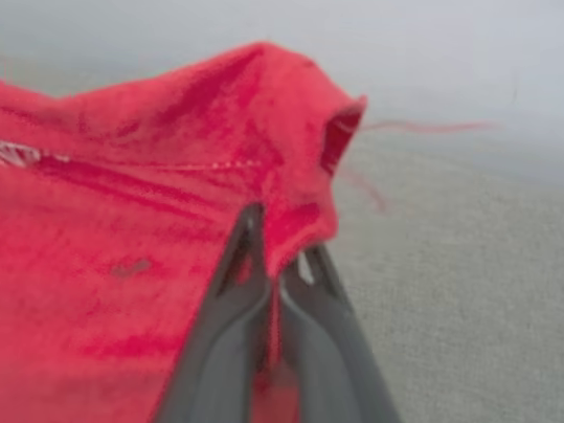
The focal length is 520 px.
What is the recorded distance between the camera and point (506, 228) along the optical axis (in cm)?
33.0

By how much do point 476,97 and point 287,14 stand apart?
0.615 ft

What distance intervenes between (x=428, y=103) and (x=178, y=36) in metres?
0.247

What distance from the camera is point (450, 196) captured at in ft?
1.124

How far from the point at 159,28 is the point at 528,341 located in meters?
0.405

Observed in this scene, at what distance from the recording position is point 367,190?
1.109ft

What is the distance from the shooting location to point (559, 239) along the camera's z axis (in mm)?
329

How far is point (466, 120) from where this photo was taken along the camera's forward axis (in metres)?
0.488

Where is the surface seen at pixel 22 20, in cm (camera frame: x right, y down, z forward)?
(-26.7, -19.7, 50.7)

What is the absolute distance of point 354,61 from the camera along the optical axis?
46.3 cm

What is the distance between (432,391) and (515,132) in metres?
0.313

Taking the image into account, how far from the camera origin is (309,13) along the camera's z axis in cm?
43.2

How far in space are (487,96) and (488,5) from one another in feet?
0.301

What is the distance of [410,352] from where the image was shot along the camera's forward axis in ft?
0.898

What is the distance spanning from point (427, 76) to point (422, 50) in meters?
0.029

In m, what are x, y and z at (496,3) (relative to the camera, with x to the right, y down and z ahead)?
(0.166, -0.161, 0.390)

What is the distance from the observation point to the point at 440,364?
0.271 m

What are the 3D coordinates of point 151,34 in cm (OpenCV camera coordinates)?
(-12.8, -17.3, 48.7)
